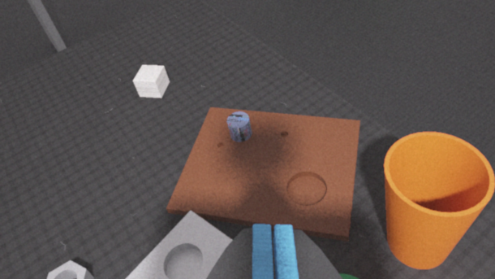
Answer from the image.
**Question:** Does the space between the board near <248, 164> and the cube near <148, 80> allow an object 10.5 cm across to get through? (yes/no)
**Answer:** no

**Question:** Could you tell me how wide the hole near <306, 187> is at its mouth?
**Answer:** 3.7 cm

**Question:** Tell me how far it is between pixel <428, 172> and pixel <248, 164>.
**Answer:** 16.8 cm

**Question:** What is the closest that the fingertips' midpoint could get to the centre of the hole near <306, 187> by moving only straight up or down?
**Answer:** 15.5 cm

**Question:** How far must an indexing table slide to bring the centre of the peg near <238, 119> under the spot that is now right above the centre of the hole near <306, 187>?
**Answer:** 9.7 cm

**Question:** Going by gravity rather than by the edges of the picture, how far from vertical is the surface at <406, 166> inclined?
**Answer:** 6 degrees

